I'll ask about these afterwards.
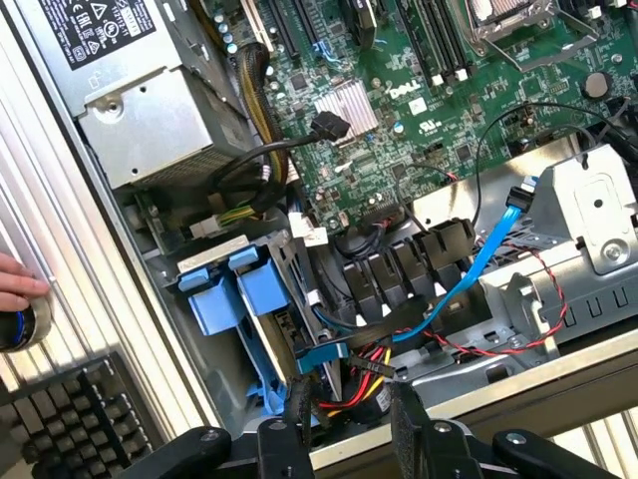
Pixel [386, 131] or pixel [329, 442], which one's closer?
Pixel [329, 442].

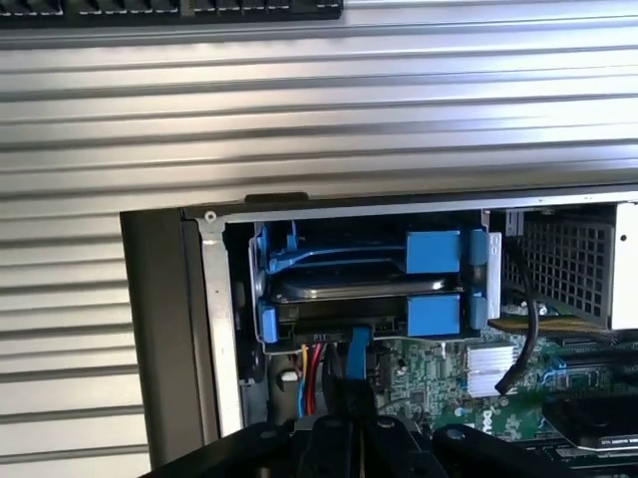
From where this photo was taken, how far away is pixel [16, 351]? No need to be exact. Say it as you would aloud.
Three hundred fifty-two millimetres.

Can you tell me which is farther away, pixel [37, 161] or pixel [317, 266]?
Pixel [37, 161].

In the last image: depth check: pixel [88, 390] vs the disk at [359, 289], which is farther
Pixel [88, 390].

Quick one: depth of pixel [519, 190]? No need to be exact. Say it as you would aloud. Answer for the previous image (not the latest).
Two hundred thirty-six millimetres.

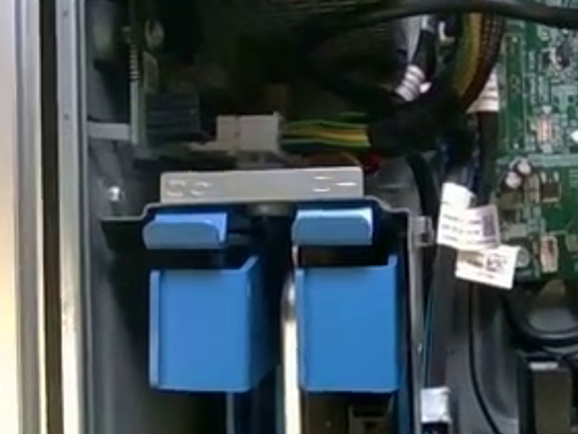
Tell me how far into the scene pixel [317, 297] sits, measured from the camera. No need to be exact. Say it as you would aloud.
One hundred seventy-three millimetres.

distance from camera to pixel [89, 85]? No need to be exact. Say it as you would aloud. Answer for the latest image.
One hundred seventy-six millimetres.

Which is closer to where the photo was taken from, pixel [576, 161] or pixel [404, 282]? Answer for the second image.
Pixel [404, 282].

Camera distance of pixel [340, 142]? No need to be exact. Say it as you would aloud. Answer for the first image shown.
Three hundred forty-nine millimetres.

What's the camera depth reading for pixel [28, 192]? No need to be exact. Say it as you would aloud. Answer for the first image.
Three hundred ninety-one millimetres.

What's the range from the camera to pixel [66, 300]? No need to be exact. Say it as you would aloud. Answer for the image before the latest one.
Three hundred forty-nine millimetres.

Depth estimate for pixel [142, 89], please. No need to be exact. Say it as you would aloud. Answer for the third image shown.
One hundred ninety-six millimetres.

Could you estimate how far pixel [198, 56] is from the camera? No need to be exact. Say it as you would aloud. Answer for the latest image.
Two hundred fourteen millimetres.

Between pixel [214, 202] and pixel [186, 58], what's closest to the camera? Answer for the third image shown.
Pixel [214, 202].

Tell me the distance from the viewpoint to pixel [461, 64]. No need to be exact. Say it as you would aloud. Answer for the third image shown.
Two hundred thirty millimetres.

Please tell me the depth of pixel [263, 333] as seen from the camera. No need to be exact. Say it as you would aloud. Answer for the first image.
Two hundred thirty-eight millimetres.

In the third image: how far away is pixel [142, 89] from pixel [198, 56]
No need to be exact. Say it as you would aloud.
Twenty-four millimetres.

